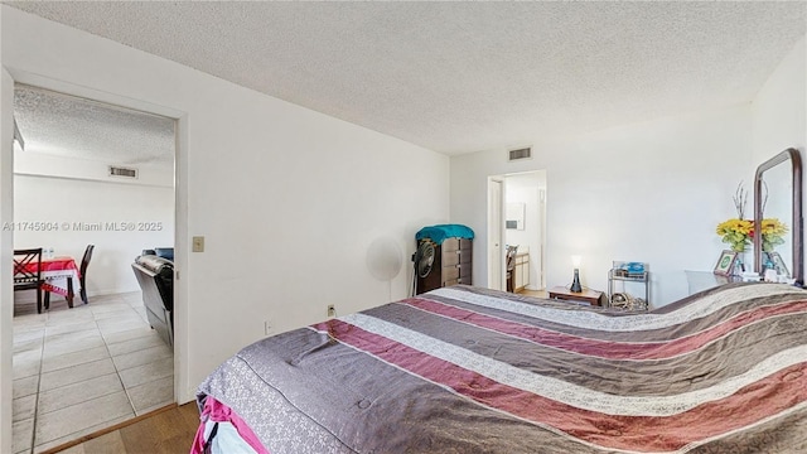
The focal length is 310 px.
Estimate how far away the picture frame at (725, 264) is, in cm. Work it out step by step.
Edge pixels: (728, 249), (721, 275)
Real span ≈ 23.5 cm
Apparent span = √((728 − 721)² + (275 − 249)²) = 27 px
Distance from the camera = focal length × real span / apparent span = 310 × 23.5 / 27 = 269.8 cm
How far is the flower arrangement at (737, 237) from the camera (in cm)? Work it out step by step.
Edge pixels: (716, 233), (753, 233)
Real span ≈ 29.6 cm
Apparent span = 753 − 716 = 37 px
Distance from the camera = focal length × real span / apparent span = 310 × 29.6 / 37 = 248.0 cm
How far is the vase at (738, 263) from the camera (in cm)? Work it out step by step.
Edge pixels: (740, 251), (739, 276)
Real span ≈ 20.4 cm
Apparent span = √((740 − 739)² + (276 − 251)²) = 25 px
Distance from the camera = focal length × real span / apparent span = 310 × 20.4 / 25 = 253.0 cm
